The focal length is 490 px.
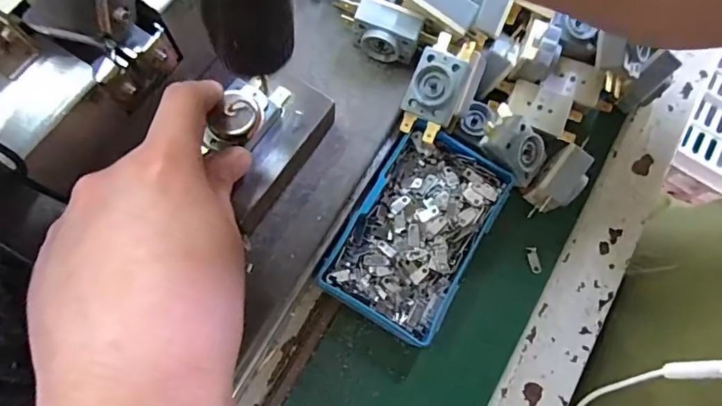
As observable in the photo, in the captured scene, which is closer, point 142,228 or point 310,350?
point 142,228

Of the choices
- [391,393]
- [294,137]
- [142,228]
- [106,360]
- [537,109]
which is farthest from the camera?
[537,109]

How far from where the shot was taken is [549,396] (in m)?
0.28

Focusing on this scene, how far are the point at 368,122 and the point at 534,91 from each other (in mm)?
110

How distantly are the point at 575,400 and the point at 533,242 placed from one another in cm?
9.5

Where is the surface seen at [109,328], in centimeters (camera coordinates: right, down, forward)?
(-7.2, 3.6, 14.0)

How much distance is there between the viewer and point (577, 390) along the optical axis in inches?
11.30

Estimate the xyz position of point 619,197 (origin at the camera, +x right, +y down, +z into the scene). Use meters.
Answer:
(0.168, -0.003, 0.316)

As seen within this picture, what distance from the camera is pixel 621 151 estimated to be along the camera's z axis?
1.067ft

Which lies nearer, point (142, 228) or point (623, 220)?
point (142, 228)

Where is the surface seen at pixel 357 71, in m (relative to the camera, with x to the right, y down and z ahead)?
(-0.002, -0.079, 0.292)

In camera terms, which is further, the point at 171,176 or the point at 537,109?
the point at 537,109

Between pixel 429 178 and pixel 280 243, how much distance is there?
0.325 feet

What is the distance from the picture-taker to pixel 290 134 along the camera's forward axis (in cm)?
25.1

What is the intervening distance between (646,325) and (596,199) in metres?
0.08

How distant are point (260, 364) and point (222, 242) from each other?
0.430 ft

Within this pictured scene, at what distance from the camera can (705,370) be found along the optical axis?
0.663 ft

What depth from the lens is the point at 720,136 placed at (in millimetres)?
583

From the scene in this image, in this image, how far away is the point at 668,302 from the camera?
10.99 inches

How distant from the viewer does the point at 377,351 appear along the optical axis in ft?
0.93

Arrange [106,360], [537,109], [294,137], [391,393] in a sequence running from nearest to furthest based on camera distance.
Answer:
1. [106,360]
2. [294,137]
3. [391,393]
4. [537,109]

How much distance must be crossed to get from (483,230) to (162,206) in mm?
183

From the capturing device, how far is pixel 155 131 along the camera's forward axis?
0.610 feet
